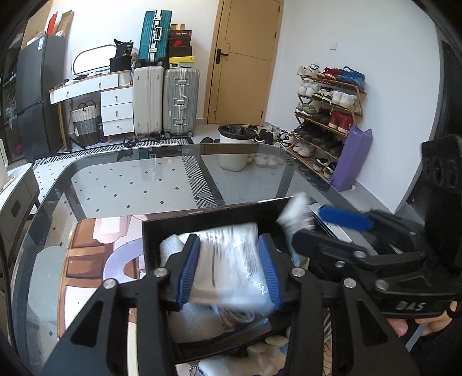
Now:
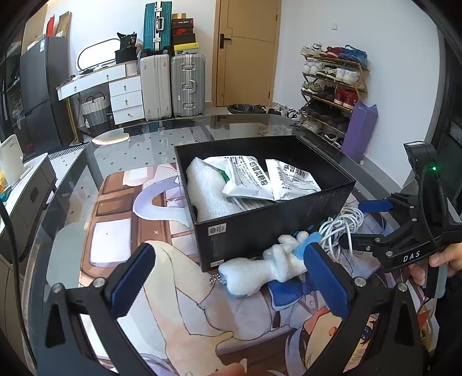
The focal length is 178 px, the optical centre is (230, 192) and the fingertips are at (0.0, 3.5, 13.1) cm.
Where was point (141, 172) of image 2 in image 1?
[113, 224]
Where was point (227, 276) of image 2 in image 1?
[207, 374]
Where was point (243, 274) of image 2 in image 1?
[224, 375]
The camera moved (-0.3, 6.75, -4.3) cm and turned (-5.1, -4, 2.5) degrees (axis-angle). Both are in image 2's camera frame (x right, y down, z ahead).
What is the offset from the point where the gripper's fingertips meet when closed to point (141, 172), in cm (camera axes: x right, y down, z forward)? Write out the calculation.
Same point in image 1: (113, 224)
Lens distortion: too large to triangulate
Depth: about 27.4 cm
Right of the camera: about -15.1 cm
Down from the camera: about -3.3 cm
Offset = (right, down, depth) - fingertips = (-15.1, -3.3, 27.4) - (0.0, 3.5, 13.1) = (-15.1, -6.8, 14.3) cm
Between the fingers? no
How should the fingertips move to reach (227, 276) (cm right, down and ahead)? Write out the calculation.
Same point in image 1: (207, 374)
Lens distortion: too large to triangulate
Depth: about 13.9 cm
Right of the camera: about -0.2 cm
Down from the camera: about 7.1 cm
Offset = (right, down, depth) - fingertips = (-0.2, 7.1, 13.9) - (0.0, 3.5, 13.1) = (-0.2, 3.6, 0.8) cm
Between the fingers? no
